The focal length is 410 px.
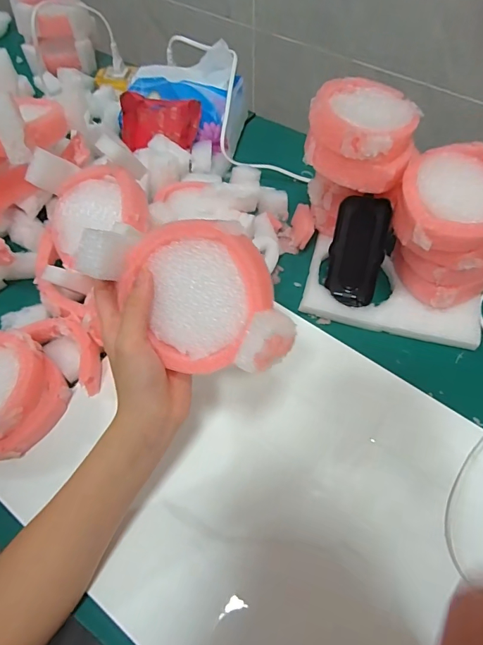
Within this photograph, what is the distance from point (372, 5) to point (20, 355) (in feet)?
2.030

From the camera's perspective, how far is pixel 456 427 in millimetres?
362

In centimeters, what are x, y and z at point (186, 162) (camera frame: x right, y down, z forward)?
(-6.6, -19.4, 51.3)

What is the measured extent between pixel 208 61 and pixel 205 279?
431 millimetres

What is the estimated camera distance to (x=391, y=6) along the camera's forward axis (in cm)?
55.5

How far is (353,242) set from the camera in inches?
17.15

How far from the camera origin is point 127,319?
268mm

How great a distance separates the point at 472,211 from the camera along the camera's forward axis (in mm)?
336

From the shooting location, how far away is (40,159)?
0.394 metres

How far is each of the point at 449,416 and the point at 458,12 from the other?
488 millimetres

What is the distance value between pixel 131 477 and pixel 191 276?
0.141 meters

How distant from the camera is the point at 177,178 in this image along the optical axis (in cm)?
50.4

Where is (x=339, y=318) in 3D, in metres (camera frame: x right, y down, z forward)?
(0.102, -0.003, 0.427)

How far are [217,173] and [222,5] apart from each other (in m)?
0.359

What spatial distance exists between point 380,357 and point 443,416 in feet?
0.261

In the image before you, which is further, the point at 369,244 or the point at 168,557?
the point at 369,244

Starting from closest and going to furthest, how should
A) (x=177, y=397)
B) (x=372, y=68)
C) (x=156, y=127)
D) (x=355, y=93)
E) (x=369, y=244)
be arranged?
(x=177, y=397) → (x=355, y=93) → (x=369, y=244) → (x=156, y=127) → (x=372, y=68)

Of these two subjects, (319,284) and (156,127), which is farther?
(156,127)

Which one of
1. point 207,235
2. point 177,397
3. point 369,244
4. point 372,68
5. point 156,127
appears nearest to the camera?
point 207,235

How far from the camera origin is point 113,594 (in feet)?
0.993

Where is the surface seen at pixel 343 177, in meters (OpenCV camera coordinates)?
(0.093, -0.130, 0.378)

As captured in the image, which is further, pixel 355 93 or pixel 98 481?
pixel 355 93

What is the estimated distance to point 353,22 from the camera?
59.4 centimetres
